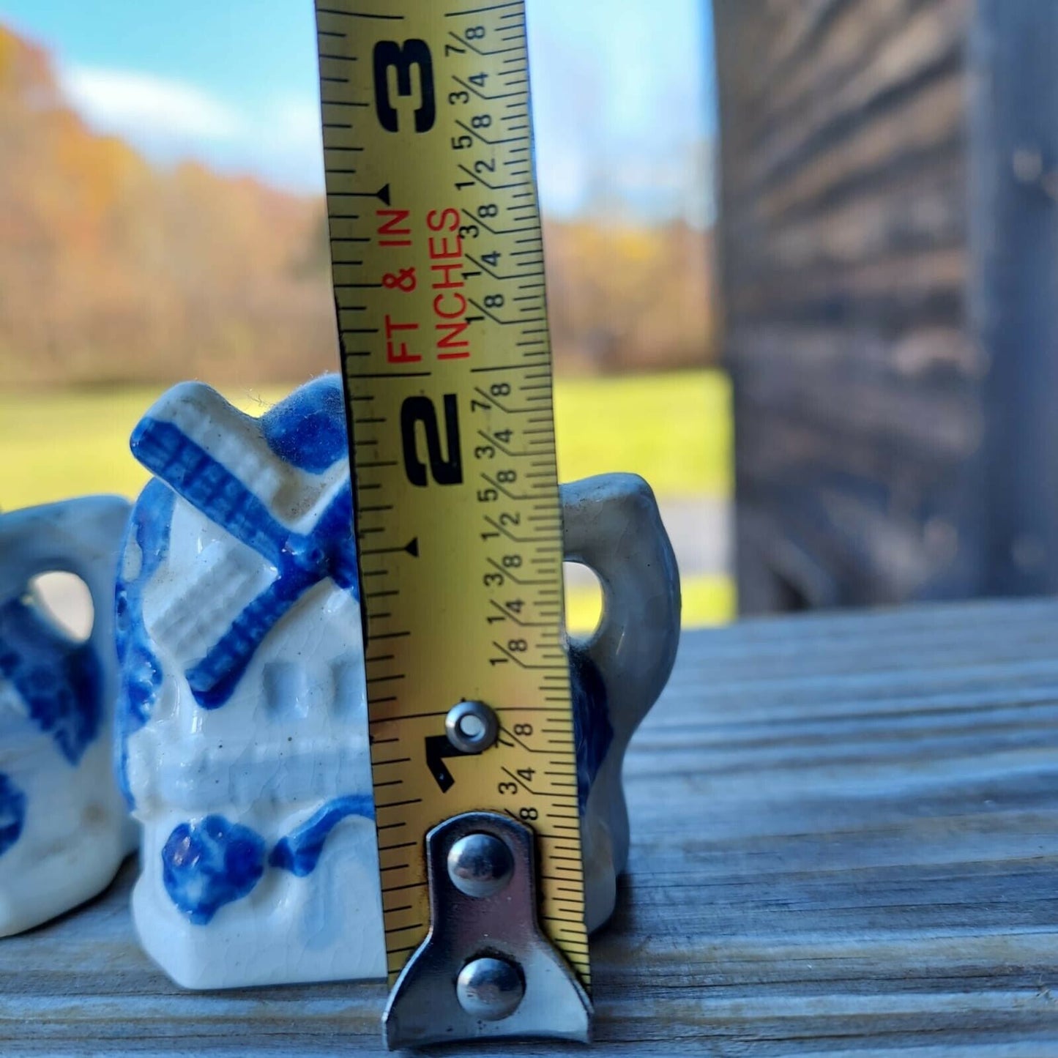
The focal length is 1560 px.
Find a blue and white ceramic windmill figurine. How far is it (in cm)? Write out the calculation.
Location: (299, 690)
Edges: (163, 965), (565, 487)
Apparent size = sqrt((565 - 163)^2 + (965 - 487)^2) = 625 px
Physical size ≈ 4.9 cm
Distance = focal length * physical size / apparent size = 1560 * 4.9 / 625 = 12.2 cm
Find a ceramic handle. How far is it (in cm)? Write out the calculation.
Location: (627, 586)
Edges: (608, 474), (630, 734)
Apparent size = sqrt((630 - 608)^2 + (734 - 474)^2) = 261 px
Physical size ≈ 2.1 cm
Distance = focal length * physical size / apparent size = 1560 * 2.1 / 261 = 12.6 cm
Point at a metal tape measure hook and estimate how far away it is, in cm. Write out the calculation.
Location: (485, 947)
Edges: (478, 812), (489, 1038)
Apparent size = sqrt((489 - 478)^2 + (1038 - 812)^2) = 226 px
Physical size ≈ 1.6 cm
Distance = focal length * physical size / apparent size = 1560 * 1.6 / 226 = 11.0 cm
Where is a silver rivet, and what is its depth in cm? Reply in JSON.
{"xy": [490, 988], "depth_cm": 11.2}
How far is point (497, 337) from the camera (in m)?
0.106
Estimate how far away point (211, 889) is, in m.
0.122
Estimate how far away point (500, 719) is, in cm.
10.9
